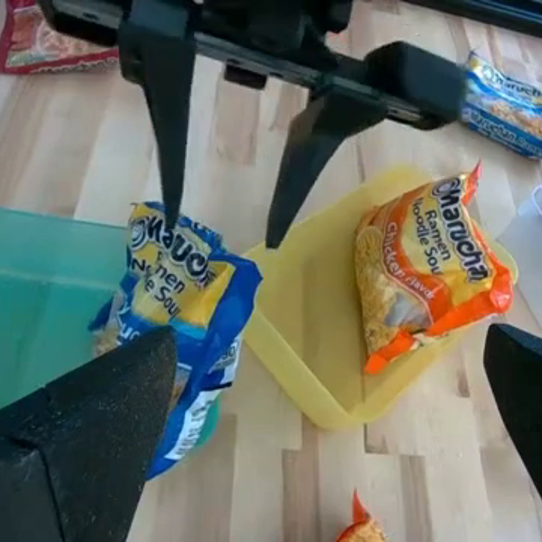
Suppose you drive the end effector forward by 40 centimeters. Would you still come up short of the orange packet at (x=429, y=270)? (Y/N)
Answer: N
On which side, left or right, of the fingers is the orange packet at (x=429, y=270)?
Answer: Right
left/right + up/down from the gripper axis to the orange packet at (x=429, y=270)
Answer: Right 7.9 centimeters; down 6.0 centimeters
